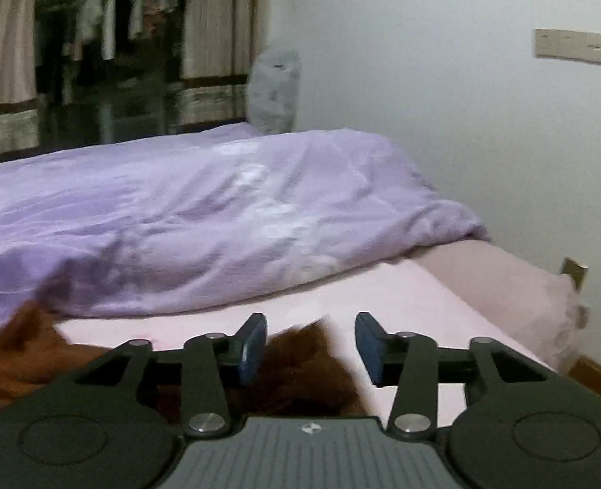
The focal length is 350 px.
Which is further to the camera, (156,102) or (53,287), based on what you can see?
(156,102)

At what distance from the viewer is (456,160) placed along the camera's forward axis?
113.5cm

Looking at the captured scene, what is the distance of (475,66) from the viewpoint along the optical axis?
0.96 meters

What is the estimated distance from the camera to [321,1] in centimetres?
166.6

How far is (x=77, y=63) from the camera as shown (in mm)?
2181

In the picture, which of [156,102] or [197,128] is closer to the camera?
[197,128]

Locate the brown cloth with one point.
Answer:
[299,374]

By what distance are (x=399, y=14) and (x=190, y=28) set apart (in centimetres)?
145.2

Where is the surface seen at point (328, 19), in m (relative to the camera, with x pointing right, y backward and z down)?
(0.148, -1.643, -1.229)

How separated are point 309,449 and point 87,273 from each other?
1.273 ft

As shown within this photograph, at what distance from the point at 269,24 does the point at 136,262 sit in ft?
7.96

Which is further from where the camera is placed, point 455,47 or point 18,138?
point 18,138

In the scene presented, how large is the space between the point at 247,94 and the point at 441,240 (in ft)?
6.87

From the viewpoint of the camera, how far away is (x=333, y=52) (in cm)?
169.1

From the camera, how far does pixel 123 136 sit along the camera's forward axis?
2.84 metres

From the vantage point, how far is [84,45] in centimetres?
209.5

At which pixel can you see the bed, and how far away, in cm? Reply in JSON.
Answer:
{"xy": [403, 299], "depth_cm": 39.1}

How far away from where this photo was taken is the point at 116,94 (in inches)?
101.82

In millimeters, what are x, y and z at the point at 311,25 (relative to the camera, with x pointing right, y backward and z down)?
(55, -1813, -1307)
